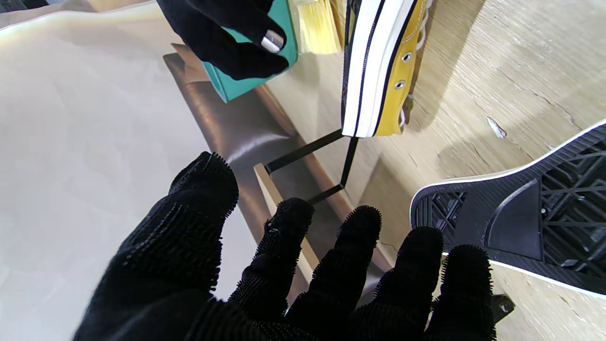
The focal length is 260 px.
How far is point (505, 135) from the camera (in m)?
0.189
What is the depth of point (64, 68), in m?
0.583
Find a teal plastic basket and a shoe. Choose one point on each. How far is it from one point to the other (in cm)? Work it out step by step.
Teal plastic basket: pixel (230, 88), depth ≈ 40.1 cm
Shoe: pixel (384, 22), depth ≈ 17.6 cm
Gap in the image plane ≈ 16.6 cm
Depth gap = 40.1 - 17.6 = 22.5 cm
Straight-line distance = √(gap in the image plane² + depth gap²) = √(16.6² + 22.5²) = 28.0 cm
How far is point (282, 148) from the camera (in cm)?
60.4
